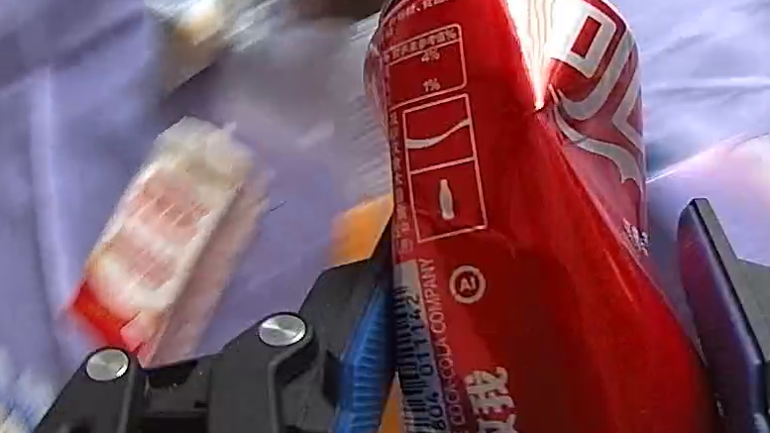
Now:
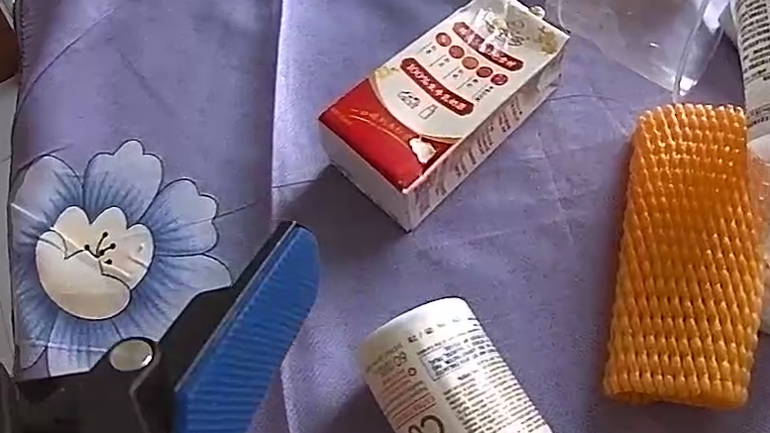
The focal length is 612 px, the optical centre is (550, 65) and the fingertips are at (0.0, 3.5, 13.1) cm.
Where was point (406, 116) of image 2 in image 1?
[127, 293]
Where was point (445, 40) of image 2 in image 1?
[143, 199]
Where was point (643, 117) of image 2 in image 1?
[346, 217]
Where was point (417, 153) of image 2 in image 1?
[144, 325]
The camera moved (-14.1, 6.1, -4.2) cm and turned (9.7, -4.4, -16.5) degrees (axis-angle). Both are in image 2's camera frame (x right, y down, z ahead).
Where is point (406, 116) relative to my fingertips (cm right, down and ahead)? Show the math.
Match in image 1: (127, 293)
Lens distortion: too large to triangulate
Depth by eye ≈ 25.0 cm
Right of the camera = (x − centre x) × depth / focal length = (406 − 550) × 25.0 / 612 = -5.9 cm
Down from the camera = (y − centre y) × depth / focal length = (116 − 65) × 25.0 / 612 = 2.1 cm
Offset = (right, down, depth) − fingertips = (-5.9, 2.1, 25.0) − (0.0, 3.5, 13.1) = (-5.9, -1.4, 11.9) cm
Would the fingertips close on that exact spot? no
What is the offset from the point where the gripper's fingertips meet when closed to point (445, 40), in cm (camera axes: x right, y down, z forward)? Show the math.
Match in image 1: (143, 199)
Lens distortion: too large to triangulate
Depth by eye ≈ 28.0 cm
Right of the camera = (x − centre x) × depth / focal length = (445 − 550) × 28.0 / 612 = -4.8 cm
Down from the camera = (y − centre y) × depth / focal length = (40 − 65) × 28.0 / 612 = -1.1 cm
Offset = (right, down, depth) − fingertips = (-4.8, -1.1, 28.0) − (0.0, 3.5, 13.1) = (-4.8, -4.6, 14.9) cm
Would the fingertips close on that exact spot? no
